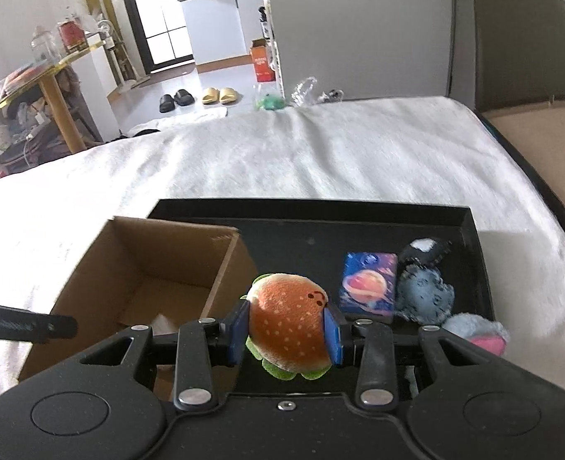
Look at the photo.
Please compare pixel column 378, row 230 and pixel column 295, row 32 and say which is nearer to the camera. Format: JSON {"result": "pixel column 378, row 230"}
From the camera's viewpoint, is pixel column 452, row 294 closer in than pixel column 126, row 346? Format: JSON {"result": false}
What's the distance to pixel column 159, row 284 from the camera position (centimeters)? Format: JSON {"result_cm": 31.9}
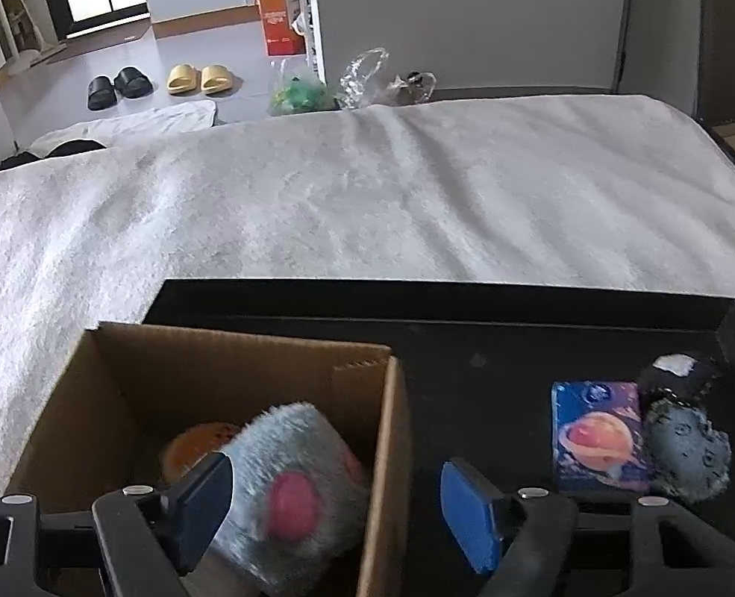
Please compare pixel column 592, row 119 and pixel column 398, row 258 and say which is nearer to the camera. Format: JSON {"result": "pixel column 398, row 258"}
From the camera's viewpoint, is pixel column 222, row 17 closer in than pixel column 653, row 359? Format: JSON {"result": false}
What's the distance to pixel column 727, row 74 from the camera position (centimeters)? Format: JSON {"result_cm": 58.1}
